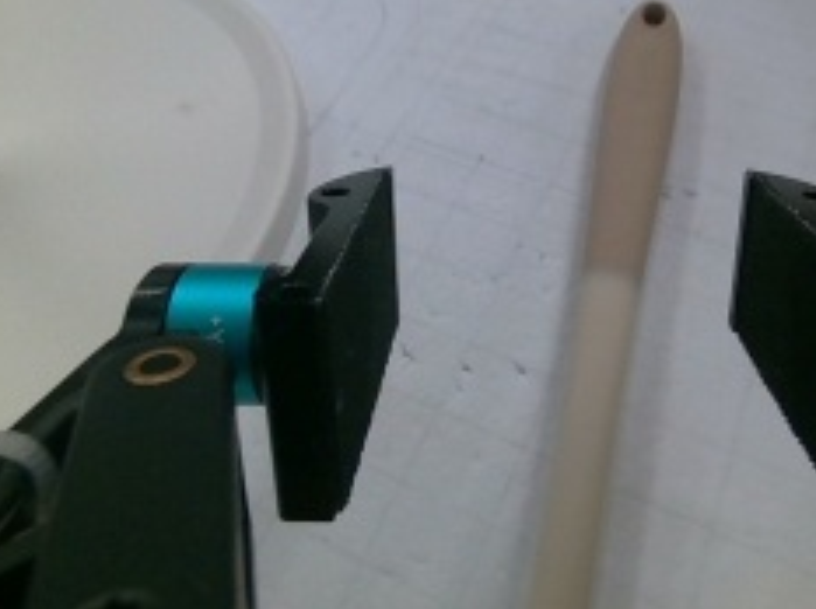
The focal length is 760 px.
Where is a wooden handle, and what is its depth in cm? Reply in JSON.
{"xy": [639, 96], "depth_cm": 24.1}
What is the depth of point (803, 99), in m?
0.260
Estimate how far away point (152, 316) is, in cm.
7.4
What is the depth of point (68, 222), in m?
0.216
